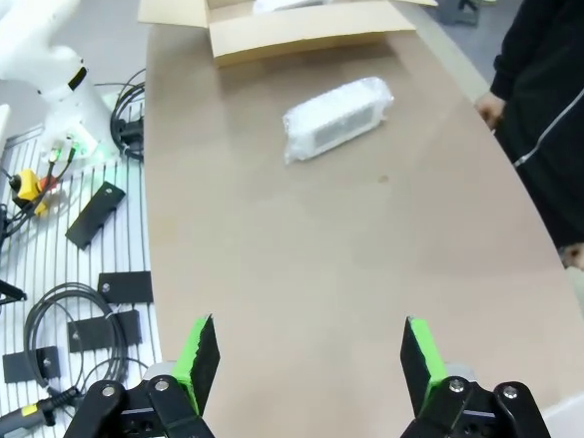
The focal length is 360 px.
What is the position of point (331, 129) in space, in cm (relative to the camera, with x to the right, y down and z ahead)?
(5.7, -12.9, 50.7)

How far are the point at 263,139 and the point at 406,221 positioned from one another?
25.8 cm

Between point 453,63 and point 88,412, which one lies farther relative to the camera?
point 453,63

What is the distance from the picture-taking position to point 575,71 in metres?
0.419

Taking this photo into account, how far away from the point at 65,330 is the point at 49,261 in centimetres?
16.0

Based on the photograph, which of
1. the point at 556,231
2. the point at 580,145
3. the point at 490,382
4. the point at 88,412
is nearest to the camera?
the point at 88,412

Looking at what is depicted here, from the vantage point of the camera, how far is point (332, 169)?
540 mm

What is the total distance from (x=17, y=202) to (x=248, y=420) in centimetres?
65.7

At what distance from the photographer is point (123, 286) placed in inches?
23.60

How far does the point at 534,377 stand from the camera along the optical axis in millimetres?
381

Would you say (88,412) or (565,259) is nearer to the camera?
(88,412)

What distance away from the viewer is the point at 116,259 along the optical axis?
0.638 m

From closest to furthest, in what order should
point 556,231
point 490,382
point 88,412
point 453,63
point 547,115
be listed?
1. point 88,412
2. point 490,382
3. point 547,115
4. point 556,231
5. point 453,63

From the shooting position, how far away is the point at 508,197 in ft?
1.674

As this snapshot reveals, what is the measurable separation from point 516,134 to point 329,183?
1.310 ft

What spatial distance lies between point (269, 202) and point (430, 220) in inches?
9.23

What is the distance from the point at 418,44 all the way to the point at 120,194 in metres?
0.708

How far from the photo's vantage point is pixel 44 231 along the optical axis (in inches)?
26.36

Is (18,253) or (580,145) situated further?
(18,253)

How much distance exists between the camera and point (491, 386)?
0.384 m

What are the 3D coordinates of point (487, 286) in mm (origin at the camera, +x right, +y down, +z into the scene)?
(271, 93, 446)

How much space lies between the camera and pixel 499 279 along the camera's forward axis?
45.0 centimetres

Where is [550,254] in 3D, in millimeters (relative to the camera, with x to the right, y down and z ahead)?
(403, 55, 462)
